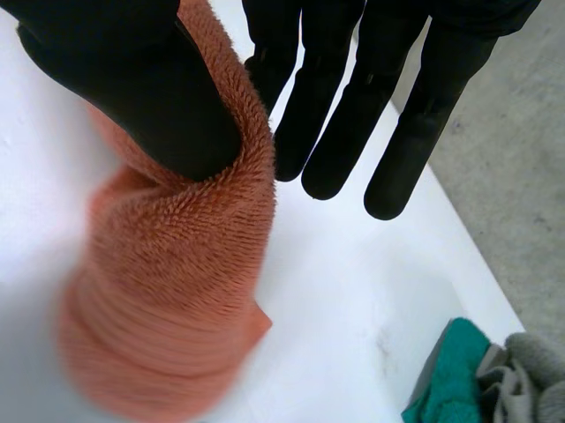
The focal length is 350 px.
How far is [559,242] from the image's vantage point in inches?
21.42

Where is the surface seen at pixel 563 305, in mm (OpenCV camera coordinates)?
(459, 157, 557)

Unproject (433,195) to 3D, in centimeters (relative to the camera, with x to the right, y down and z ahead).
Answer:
(26.3, -2.3, 59.4)

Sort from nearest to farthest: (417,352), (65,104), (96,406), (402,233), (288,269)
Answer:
(96,406), (65,104), (288,269), (417,352), (402,233)

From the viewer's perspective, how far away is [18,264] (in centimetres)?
18.7

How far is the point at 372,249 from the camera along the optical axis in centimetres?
39.9

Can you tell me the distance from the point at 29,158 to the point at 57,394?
0.138 metres

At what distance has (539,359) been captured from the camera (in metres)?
0.315

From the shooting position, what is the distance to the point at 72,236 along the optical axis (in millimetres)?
210

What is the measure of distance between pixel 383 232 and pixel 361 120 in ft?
1.056

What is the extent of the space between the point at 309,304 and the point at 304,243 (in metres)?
0.058

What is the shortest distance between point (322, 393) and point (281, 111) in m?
0.291

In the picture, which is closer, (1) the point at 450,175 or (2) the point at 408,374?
(2) the point at 408,374

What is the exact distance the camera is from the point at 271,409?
0.790 feet

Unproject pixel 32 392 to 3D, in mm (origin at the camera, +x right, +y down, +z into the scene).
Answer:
(-121, 90, 169)

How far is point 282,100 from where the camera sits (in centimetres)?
41.4

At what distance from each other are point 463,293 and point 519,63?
0.364m

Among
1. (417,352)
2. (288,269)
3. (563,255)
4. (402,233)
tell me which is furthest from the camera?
(563,255)

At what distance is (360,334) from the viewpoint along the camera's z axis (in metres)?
0.328

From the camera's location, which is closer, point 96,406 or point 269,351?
point 96,406

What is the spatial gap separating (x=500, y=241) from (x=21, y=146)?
0.673m

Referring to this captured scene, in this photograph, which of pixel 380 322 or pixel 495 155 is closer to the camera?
pixel 380 322

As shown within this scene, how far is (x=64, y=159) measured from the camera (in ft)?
0.742
